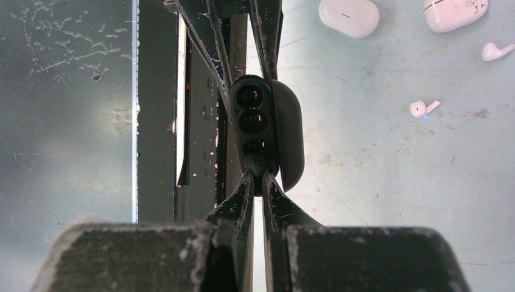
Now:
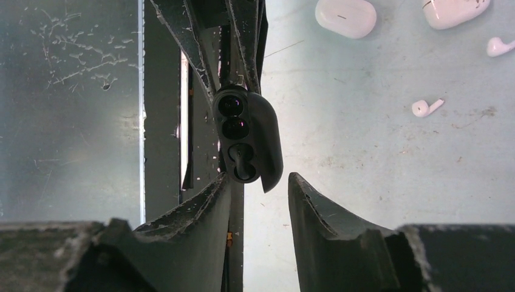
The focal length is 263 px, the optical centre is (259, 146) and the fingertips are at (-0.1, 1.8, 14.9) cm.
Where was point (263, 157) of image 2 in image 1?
[285, 152]
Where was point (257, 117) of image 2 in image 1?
[282, 108]
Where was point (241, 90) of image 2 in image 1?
[261, 80]
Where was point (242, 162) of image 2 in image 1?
[262, 158]
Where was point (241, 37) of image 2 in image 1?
[262, 25]
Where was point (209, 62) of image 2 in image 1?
[224, 52]
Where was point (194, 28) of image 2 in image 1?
[211, 14]
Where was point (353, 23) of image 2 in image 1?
[356, 22]
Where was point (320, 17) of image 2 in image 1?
[324, 15]
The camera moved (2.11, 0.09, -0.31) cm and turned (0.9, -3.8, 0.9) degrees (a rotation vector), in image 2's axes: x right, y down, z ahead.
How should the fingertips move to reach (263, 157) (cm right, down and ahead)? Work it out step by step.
In image 1: (285, 152)
Lens distortion: small
Without the rotation = (285, 152) rotated by (-0.9, 3.8, -0.9) degrees = (303, 156)
Shift in x = 303 − 263 = 40 px
Pixels from centre = 303 − 259 = 44 px
Depth = (focal length × move right − pixels from centre × move ahead) ÷ shift = (263 × 2.11 − 44 × (-0.31)) ÷ 40 = (554.93 − (-13.64)) ÷ 40 = 568.57 ÷ 40 = 14.2 cm
Right of the camera = (x − centre x) × depth ÷ focal length = (263 − 259) × 14.2 ÷ 263 = 0.2 cm
Down from the camera = (y − centre y) × depth ÷ focal length = (157 − 146) × 14.2 ÷ 263 = 0.6 cm
Offset = (right, down, depth) − fingertips = (0.2, 0.6, 14.2) − (-0.1, 1.8, 14.9) = (0.3, -1.2, -0.7) cm
Is that point where the fingertips would close? maybe
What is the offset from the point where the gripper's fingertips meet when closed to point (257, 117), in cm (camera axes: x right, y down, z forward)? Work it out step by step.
In image 1: (282, 108)
Lens distortion: small
Without the rotation = (282, 108) rotated by (-0.9, 3.8, -0.9) degrees = (299, 111)
Shift in x = 299 − 257 = 42 px
Pixels from centre = 299 − 259 = 40 px
Depth = (focal length × move right − pixels from centre × move ahead) ÷ shift = (263 × 2.11 − 40 × (-0.31)) ÷ 42 = (554.93 − (-12.4)) ÷ 42 = 567.33 ÷ 42 = 13.5 cm
Right of the camera = (x − centre x) × depth ÷ focal length = (257 − 259) × 13.5 ÷ 263 = -0.1 cm
Down from the camera = (y − centre y) × depth ÷ focal length = (117 − 146) × 13.5 ÷ 263 = -1.5 cm
Offset = (right, down, depth) − fingertips = (-0.1, -1.5, 13.5) − (-0.1, 1.8, 14.9) = (0.0, -3.3, -1.4) cm
Is that point where the fingertips would close? no
